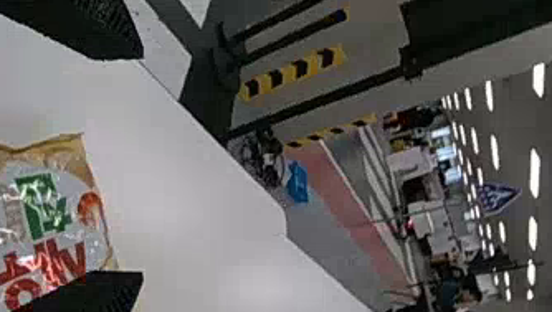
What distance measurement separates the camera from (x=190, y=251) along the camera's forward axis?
21.15 inches

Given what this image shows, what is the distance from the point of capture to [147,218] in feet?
1.580

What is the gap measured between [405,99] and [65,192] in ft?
8.264

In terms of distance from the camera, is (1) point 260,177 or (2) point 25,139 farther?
(1) point 260,177

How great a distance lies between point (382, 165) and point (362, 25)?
20.909 feet

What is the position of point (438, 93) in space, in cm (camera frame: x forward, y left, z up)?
(247.5, -112.5, 43.4)

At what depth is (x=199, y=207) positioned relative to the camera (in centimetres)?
58.8

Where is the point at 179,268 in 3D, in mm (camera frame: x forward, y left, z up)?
(506, 138, -160)

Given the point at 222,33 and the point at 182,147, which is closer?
the point at 182,147

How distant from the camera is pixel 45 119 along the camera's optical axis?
39.1 cm

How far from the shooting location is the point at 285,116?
1716 millimetres

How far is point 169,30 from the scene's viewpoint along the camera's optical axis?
2.045m

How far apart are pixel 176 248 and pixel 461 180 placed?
11103 mm

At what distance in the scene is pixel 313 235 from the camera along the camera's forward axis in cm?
315.8

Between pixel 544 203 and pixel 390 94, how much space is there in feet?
17.121

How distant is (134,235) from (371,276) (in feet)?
15.078

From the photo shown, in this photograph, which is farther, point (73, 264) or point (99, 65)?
point (99, 65)

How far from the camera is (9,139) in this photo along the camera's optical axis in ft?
1.151

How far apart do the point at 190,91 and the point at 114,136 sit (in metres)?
1.645

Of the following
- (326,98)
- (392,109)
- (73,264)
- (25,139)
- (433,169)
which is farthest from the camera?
(433,169)

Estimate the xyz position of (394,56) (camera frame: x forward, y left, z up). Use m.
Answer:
(2.294, -0.753, 0.633)

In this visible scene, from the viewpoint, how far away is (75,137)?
14.30 inches

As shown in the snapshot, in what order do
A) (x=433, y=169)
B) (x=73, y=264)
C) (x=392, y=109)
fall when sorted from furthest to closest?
(x=433, y=169) → (x=392, y=109) → (x=73, y=264)
